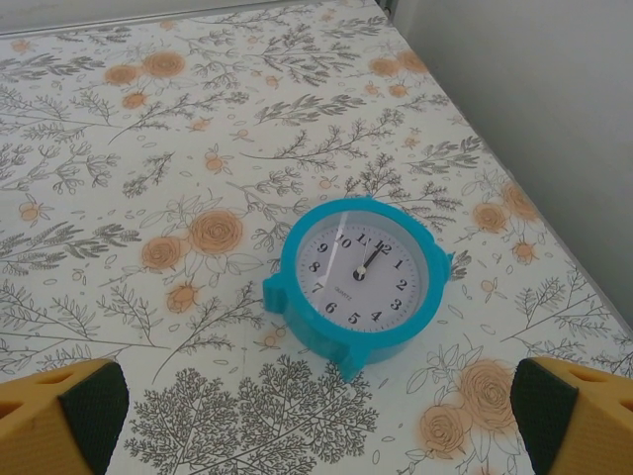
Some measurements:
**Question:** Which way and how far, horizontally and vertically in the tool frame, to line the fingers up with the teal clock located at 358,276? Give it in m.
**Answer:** Go 0.03 meters to the right and 0.06 meters down.

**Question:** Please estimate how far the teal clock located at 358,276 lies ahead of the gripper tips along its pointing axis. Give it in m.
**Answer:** 0.15 meters.

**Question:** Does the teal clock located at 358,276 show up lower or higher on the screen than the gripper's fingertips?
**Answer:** In the image, the teal clock located at 358,276 appears higher than the gripper's fingertips.

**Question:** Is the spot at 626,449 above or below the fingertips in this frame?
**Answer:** In the frame, the spot at 626,449 is below the fingertips.

